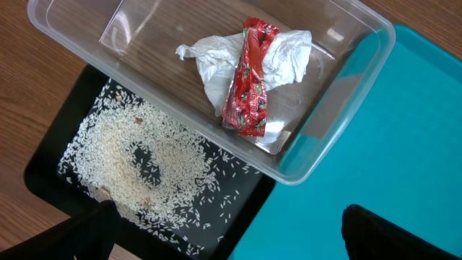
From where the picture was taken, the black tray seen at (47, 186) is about twelve inches away.
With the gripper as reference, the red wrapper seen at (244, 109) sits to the right.
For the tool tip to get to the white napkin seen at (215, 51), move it one inch left, one inch up and eight inches forward.
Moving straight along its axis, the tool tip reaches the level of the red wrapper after seven inches.
